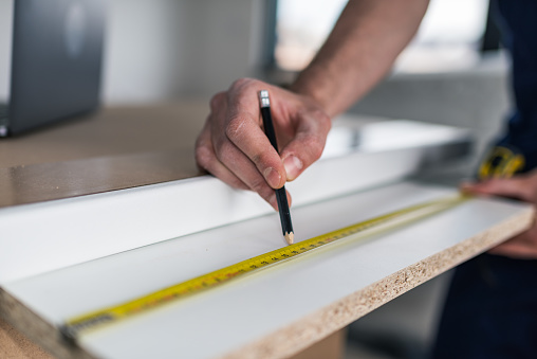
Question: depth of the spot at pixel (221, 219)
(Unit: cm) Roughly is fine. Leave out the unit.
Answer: 72

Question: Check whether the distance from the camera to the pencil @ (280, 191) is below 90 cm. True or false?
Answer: true

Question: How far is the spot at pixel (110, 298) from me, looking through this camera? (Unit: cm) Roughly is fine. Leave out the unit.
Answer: 55

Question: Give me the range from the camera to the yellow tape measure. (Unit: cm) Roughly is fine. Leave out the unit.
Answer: 61

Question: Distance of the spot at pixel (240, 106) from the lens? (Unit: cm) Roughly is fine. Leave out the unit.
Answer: 71

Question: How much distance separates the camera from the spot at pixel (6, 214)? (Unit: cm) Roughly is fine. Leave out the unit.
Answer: 56

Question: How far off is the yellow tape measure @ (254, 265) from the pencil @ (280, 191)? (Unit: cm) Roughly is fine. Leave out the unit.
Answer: 9

